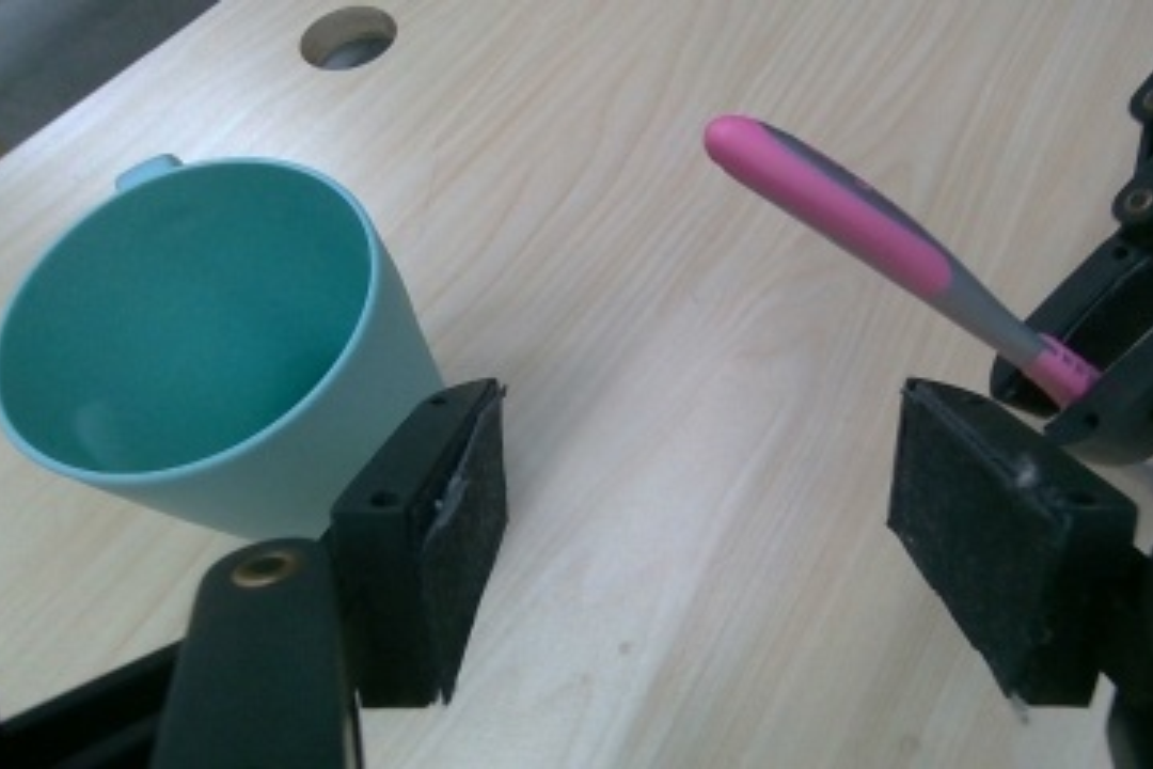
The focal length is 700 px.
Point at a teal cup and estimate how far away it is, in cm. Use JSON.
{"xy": [212, 376], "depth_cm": 21.0}
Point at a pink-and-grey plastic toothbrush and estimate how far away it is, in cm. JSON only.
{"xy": [786, 171], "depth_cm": 9.7}
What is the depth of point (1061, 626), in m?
0.07
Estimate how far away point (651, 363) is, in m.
0.26
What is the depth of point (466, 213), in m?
0.29
